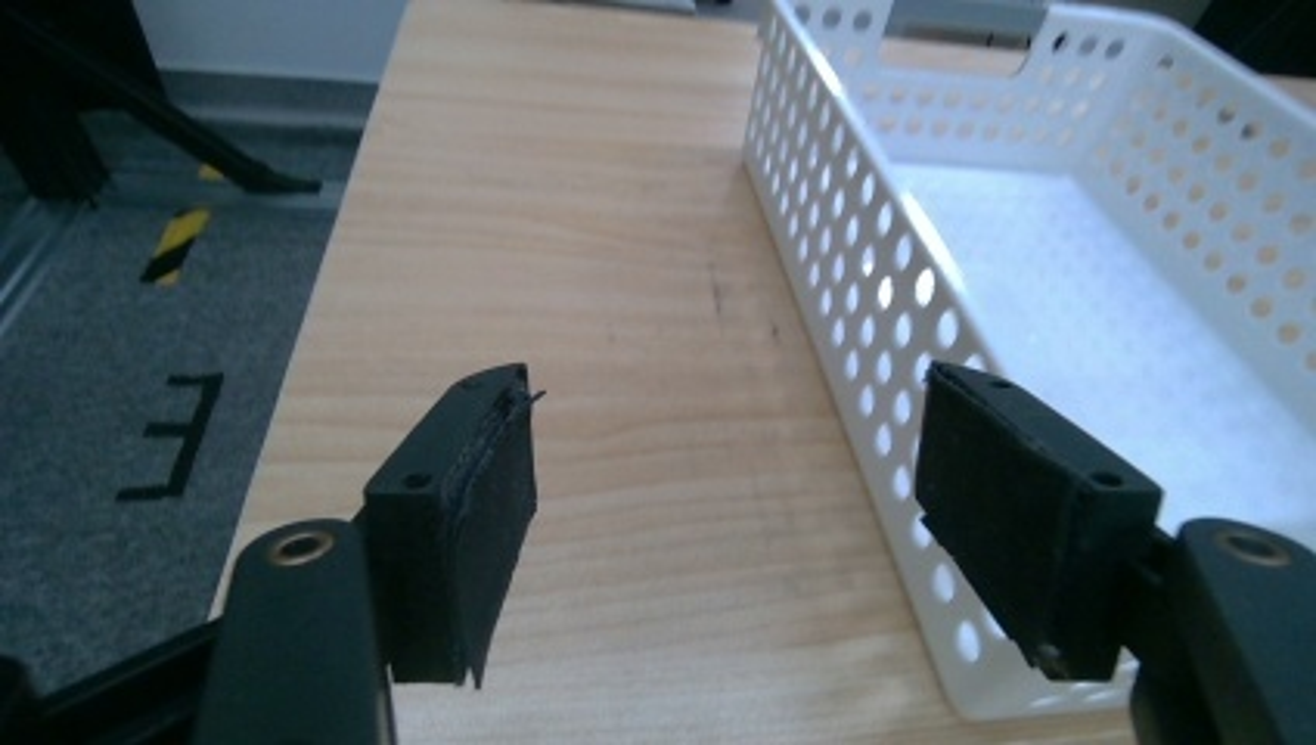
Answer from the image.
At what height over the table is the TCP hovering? The tool tip's height over the table is 9.0 centimeters.
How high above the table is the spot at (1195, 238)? Measured up from the table, the spot at (1195, 238) is at 2.4 centimeters.
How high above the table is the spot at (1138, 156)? Measured up from the table, the spot at (1138, 156) is at 3.3 centimeters.
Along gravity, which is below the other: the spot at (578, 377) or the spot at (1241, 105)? The one that's lower is the spot at (578, 377).
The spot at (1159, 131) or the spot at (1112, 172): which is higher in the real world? The one that's higher is the spot at (1159, 131).
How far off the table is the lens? The camera is 17.7 centimeters above the table.
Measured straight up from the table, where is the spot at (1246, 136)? Measured up from the table, the spot at (1246, 136) is at 6.5 centimeters.
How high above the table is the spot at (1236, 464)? The spot at (1236, 464) is 0.0 centimeters above the table.
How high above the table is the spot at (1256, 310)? The spot at (1256, 310) is 2.0 centimeters above the table.
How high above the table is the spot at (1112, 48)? The spot at (1112, 48) is 6.7 centimeters above the table.
